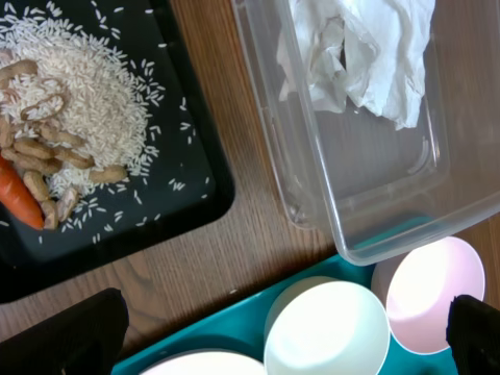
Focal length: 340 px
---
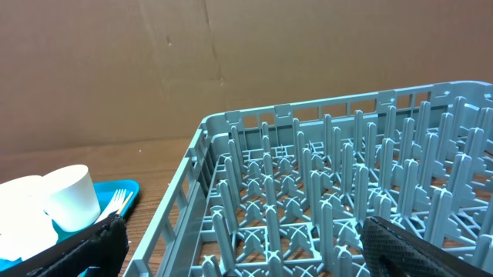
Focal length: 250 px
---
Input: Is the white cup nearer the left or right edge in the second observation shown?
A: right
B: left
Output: B
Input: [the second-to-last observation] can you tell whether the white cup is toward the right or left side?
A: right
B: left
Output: A
